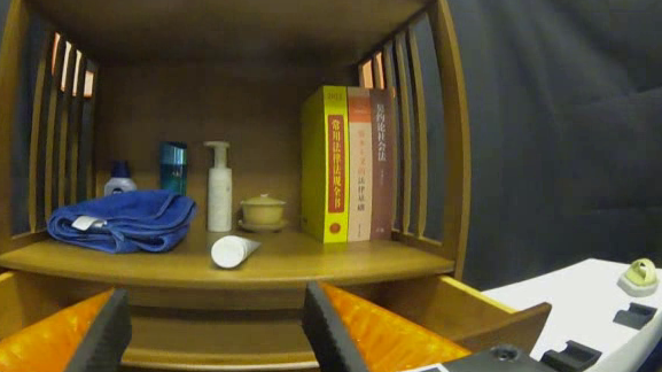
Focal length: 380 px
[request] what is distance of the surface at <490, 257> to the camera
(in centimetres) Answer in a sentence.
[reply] Looking through the camera, the surface at <490, 257> is about 147.2 centimetres away.
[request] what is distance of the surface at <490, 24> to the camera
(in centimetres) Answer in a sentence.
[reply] Looking through the camera, the surface at <490, 24> is about 153.3 centimetres away.
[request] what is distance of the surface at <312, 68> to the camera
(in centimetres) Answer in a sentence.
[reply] Looking through the camera, the surface at <312, 68> is about 73.5 centimetres away.
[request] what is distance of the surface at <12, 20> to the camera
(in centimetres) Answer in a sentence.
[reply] Looking through the camera, the surface at <12, 20> is about 25.5 centimetres away.
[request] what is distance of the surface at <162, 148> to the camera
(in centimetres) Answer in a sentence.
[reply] Looking through the camera, the surface at <162, 148> is about 61.8 centimetres away.
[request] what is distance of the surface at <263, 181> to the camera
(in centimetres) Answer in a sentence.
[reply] Looking through the camera, the surface at <263, 181> is about 69.4 centimetres away.
